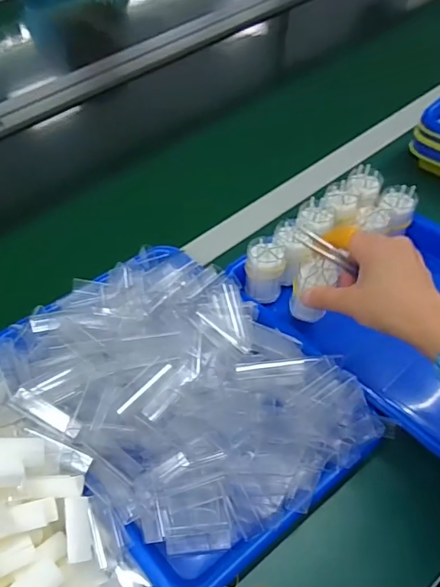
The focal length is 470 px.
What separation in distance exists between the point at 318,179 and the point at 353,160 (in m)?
0.064

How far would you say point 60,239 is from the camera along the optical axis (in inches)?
66.66

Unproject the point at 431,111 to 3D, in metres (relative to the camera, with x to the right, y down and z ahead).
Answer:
(0.279, -0.227, 0.720)

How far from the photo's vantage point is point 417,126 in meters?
0.735

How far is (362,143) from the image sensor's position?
781 mm

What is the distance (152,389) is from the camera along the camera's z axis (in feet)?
1.204

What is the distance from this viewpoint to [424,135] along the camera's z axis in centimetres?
72.8

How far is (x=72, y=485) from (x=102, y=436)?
4.8cm

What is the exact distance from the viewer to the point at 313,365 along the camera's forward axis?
0.417m

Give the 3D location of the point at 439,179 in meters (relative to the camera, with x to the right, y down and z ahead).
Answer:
(0.312, -0.147, 0.749)

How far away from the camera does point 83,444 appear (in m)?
0.340

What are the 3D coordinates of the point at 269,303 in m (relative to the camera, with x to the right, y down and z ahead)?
(0.054, 0.019, 0.540)

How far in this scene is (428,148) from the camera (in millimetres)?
732

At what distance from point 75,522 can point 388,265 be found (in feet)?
1.045

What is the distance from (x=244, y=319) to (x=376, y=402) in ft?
0.477

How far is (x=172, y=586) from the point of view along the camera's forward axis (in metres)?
0.310
